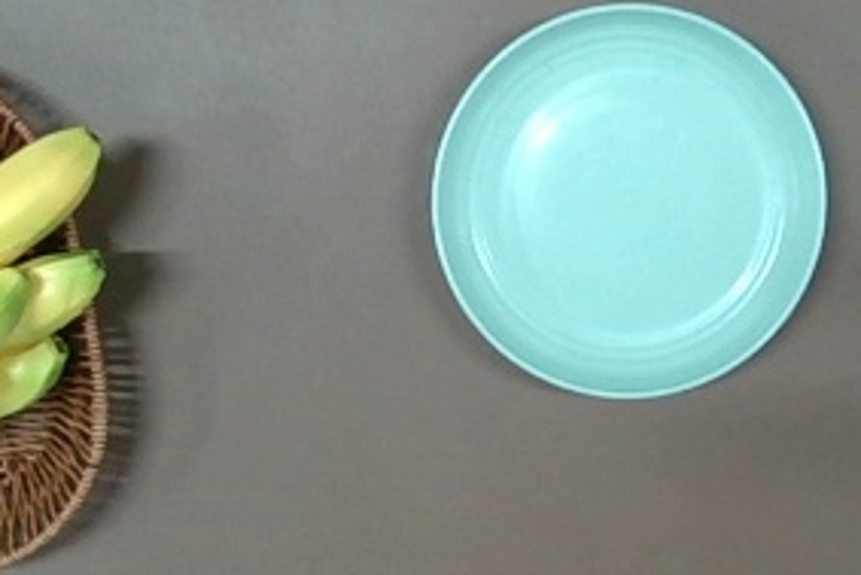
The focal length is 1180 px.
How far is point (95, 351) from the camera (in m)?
0.606
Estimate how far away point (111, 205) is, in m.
0.626
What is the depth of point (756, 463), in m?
0.638
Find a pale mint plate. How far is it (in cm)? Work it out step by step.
Position in the image: (628, 165)
Edges: (433, 200), (826, 200)
Apparent span = 826 - 433 = 393 px
Real span ~ 19.9 cm
Distance from the camera = focal length * real span / apparent span = 1180 * 19.9 / 393 = 59.8 cm
